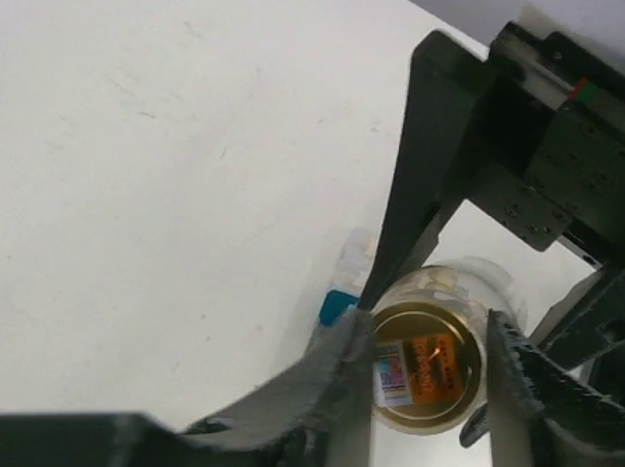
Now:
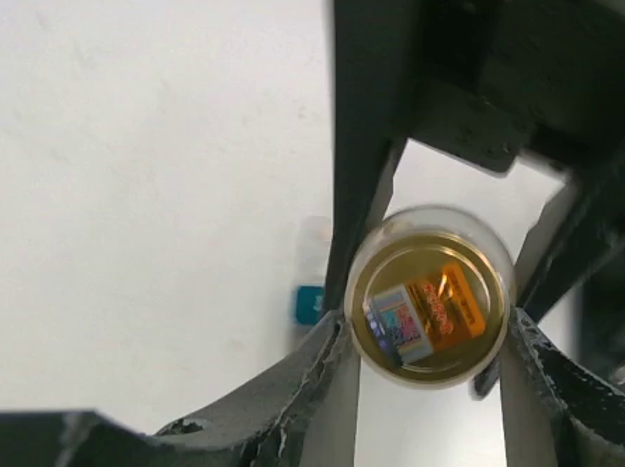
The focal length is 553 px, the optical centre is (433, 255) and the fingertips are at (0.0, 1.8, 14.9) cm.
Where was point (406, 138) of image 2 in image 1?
[462, 199]
